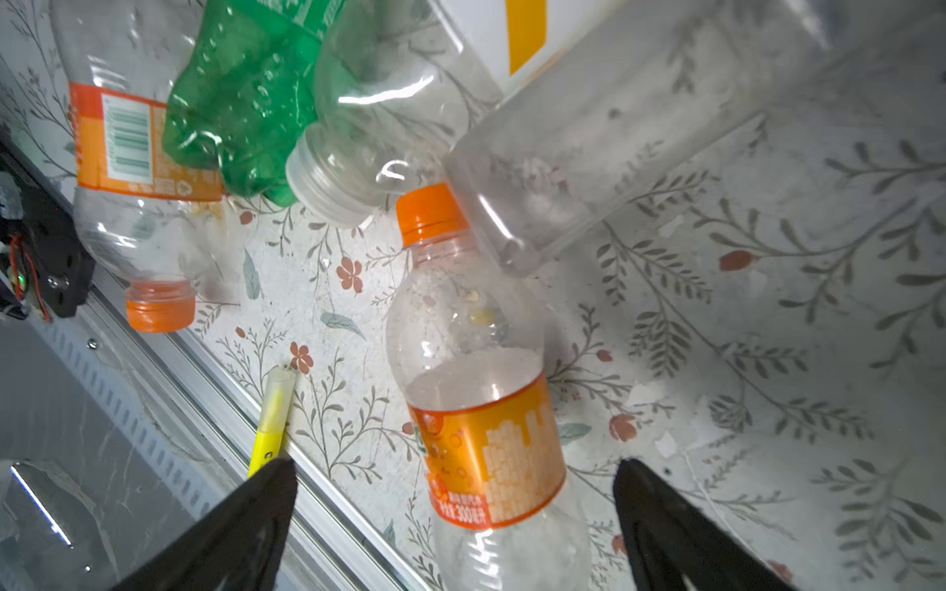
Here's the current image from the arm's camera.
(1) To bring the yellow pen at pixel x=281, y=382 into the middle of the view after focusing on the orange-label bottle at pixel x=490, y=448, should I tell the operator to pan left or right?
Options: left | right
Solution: left
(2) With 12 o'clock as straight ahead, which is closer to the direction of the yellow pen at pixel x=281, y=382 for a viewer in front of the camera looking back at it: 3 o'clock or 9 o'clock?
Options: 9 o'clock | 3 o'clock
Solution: 3 o'clock
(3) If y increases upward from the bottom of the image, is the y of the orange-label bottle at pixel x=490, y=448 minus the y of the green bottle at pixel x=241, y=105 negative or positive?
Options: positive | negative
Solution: negative
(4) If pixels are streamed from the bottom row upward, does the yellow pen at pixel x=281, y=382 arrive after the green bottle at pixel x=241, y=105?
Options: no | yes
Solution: no
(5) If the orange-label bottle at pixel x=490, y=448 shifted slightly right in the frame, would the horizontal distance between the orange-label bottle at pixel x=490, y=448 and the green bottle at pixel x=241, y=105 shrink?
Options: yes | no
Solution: no
